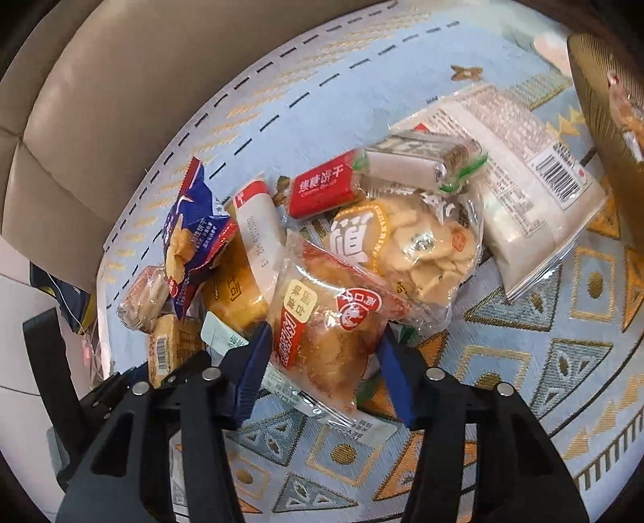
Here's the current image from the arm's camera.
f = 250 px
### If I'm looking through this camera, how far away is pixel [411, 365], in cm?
Looks like 8.2 centimetres.

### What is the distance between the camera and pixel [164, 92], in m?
0.233 metres or so.

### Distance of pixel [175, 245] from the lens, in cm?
Close to 14.1 centimetres.

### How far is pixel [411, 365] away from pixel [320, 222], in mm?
Close to 108 millimetres.

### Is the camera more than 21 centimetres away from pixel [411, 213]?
No.

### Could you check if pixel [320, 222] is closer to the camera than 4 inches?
No.

